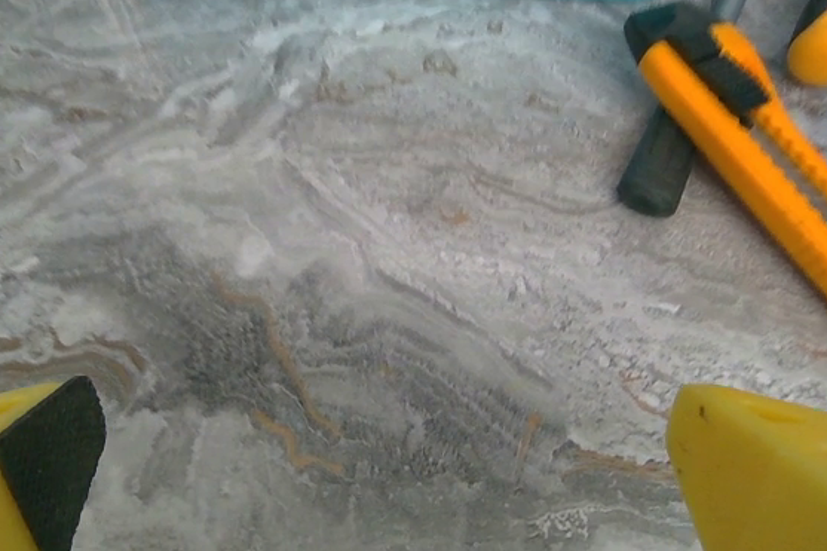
Q1. How far in front of the end effector tip, along its axis, is the orange cutter at pixel (756, 159)? (Unit: mm) Roughly is fine. Answer in JSON.
A1. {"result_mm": 94}

Q2. Before grasping the orange cutter at pixel (756, 159), should you move the gripper right? Answer in JSON.
A2. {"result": true}

Q3. Seen from my wrist camera, is the orange cutter at pixel (756, 159) above or below my line, and how far? (Unit: mm) Roughly is fine. Answer in JSON. Positive means down.
A3. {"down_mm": -7}

